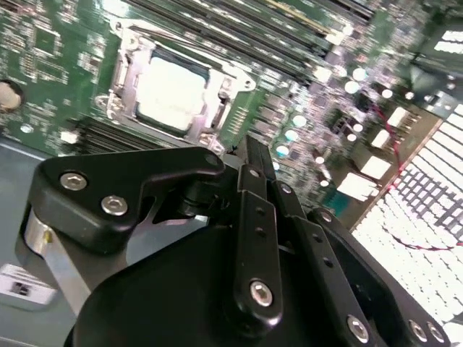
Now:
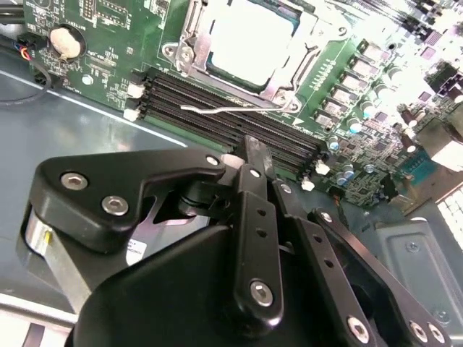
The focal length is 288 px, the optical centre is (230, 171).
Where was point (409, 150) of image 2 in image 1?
[322, 184]
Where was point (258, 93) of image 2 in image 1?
[183, 137]
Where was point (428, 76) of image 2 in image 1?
[326, 120]
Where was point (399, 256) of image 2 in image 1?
hidden
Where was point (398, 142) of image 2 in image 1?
[314, 178]
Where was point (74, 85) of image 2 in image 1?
[14, 134]
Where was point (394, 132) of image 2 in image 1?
[310, 170]
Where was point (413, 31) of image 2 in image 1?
[301, 83]
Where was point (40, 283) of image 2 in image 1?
out of view
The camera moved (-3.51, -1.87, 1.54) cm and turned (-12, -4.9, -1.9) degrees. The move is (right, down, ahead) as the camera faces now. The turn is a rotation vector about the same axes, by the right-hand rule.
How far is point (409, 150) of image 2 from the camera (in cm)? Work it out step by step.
Same point in image 1: (322, 184)
Lens distortion: small
Corrected for the turn = (322, 184) rotated by (12, 4.9, 1.9) degrees = (352, 126)
Parallax in x = 352 - 409 = -57 px
Pixels from centre = 352 - 230 = 122 px
Depth = (focal length * move right - pixels from centre * move ahead) / parallax = (288 * (-3.51) - 122 * 1.54) / (-57) = (-1010.88 - 187.88) / (-57) = -1198.76 / (-57) = 21.0 cm
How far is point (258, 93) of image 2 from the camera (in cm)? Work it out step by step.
Same point in image 1: (183, 137)
Lens distortion: small
Corrected for the turn = (183, 137) rotated by (12, 4.9, 1.9) degrees = (209, 73)
Parallax in x = 209 - 258 = -49 px
Pixels from centre = 209 - 230 = -21 px
Depth = (focal length * move right - pixels from centre * move ahead) / parallax = (288 * (-3.51) - (-21) * 1.54) / (-49) = (-1010.88 - (-32.34)) / (-49) = -978.54 / (-49) = 20.0 cm
